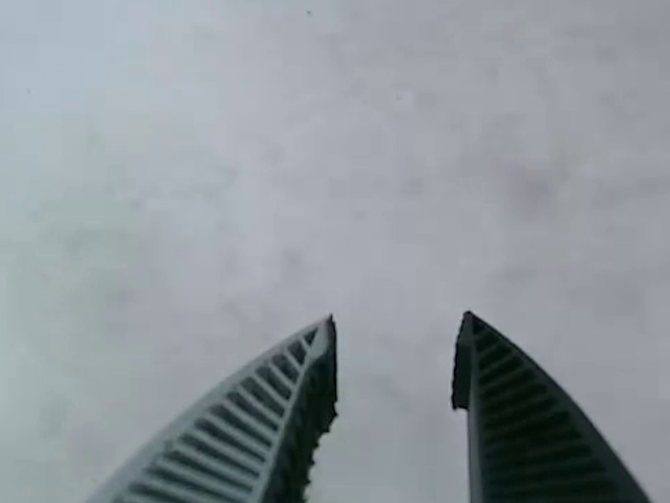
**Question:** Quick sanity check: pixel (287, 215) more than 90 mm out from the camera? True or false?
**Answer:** true

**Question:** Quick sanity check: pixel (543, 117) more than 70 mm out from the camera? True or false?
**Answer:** true

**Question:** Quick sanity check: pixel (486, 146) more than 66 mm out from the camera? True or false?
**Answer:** true

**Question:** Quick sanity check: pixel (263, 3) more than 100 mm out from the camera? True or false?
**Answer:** true

